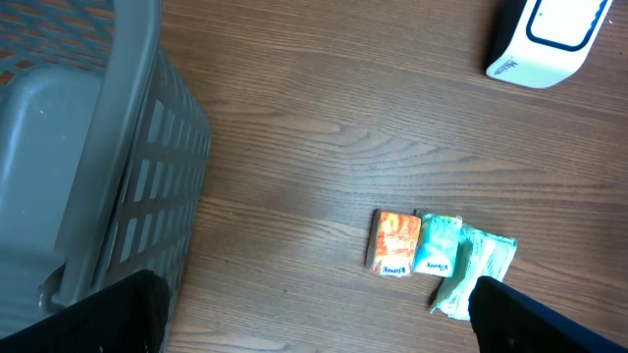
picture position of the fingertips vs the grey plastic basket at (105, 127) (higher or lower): lower
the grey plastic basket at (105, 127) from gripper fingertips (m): 0.09
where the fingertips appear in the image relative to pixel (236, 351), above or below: above
